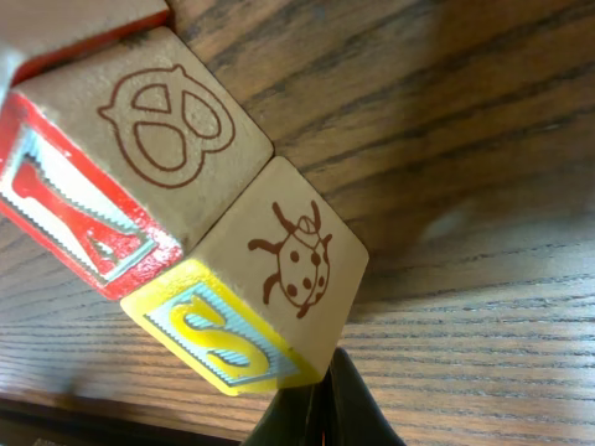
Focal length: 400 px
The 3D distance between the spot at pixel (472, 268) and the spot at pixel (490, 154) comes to 0.026 m.
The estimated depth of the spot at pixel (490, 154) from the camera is 0.064 m.
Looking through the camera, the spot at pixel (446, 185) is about 0.070 m away.
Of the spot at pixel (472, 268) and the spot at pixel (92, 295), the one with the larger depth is the spot at pixel (92, 295).
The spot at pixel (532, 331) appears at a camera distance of 0.083 m.
